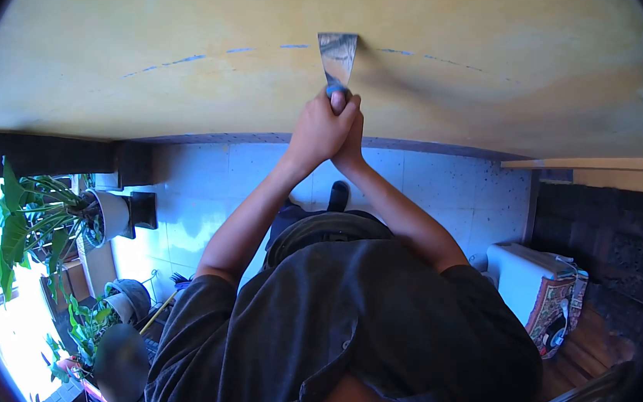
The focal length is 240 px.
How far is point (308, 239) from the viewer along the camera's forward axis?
44.0 cm

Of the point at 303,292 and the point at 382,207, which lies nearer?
the point at 303,292

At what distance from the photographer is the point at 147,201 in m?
1.526

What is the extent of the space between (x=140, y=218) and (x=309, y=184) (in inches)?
55.81

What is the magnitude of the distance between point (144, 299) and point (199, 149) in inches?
54.01

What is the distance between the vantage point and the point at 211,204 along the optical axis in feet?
5.313

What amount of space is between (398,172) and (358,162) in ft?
3.820

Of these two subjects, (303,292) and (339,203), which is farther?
(339,203)

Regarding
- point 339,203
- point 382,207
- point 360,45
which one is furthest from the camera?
point 339,203

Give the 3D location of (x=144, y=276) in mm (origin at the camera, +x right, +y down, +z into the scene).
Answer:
(-1629, 719, 1663)

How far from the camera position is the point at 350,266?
324mm

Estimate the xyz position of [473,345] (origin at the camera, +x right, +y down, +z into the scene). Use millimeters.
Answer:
(153, 150, 172)

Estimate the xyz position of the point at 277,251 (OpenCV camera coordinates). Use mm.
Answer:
(-89, 102, 468)

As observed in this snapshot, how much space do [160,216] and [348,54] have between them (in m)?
1.978

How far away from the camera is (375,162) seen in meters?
1.454

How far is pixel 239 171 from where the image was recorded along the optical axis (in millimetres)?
1531

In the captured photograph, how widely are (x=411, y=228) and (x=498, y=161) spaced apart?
1562 mm

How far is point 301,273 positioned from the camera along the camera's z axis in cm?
32.1

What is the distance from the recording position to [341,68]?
0.284 metres

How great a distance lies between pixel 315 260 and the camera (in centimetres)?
35.3

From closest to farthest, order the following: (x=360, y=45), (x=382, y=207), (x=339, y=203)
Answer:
(x=360, y=45) → (x=382, y=207) → (x=339, y=203)

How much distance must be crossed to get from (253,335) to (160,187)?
1.871 metres

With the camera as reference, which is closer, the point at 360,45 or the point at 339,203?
the point at 360,45
